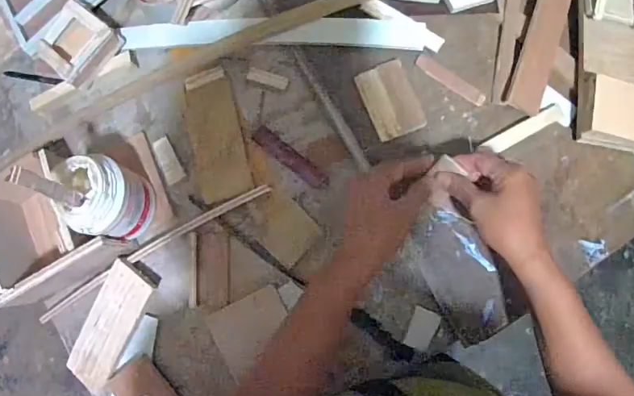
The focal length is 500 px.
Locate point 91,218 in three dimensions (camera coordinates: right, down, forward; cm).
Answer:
(-21.5, 1.5, 43.5)

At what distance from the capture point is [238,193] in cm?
56.2

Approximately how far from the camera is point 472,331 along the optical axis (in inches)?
20.02

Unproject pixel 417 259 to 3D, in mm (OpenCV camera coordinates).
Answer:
(109, 67, 526)

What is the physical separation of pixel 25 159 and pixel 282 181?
0.36 meters

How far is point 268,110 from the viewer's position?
1.922ft

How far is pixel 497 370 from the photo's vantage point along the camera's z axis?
4.507 ft

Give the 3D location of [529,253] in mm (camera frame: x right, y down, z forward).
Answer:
(175, 44, 382)

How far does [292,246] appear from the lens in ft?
1.82

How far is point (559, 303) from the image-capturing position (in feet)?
1.19

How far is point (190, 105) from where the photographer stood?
58.6cm

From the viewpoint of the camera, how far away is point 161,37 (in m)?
0.58

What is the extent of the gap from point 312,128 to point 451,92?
0.535ft

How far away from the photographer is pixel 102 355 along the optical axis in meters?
0.53
